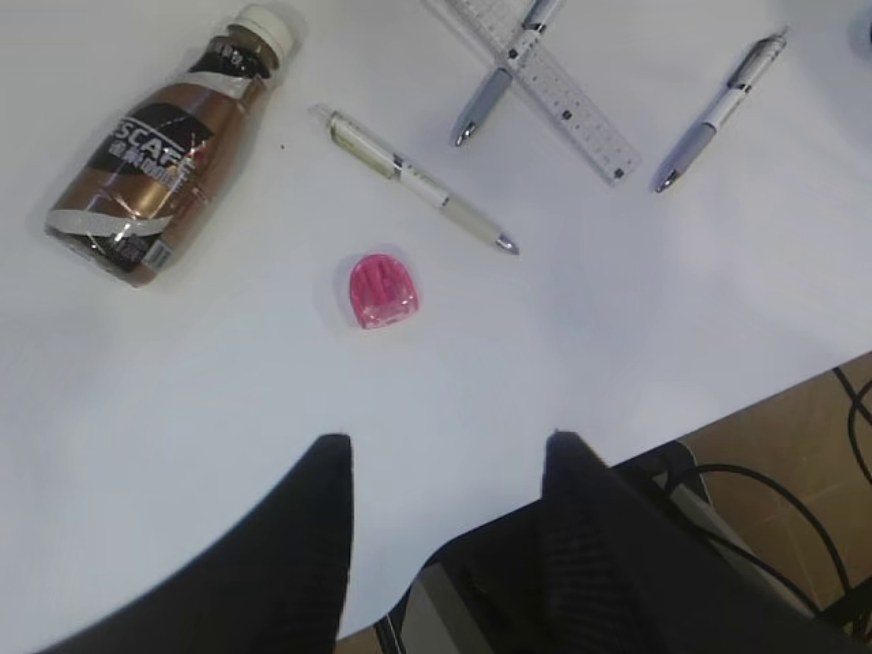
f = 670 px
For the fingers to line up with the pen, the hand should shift 1.7cm to the left.
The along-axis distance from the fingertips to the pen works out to 29.9cm.
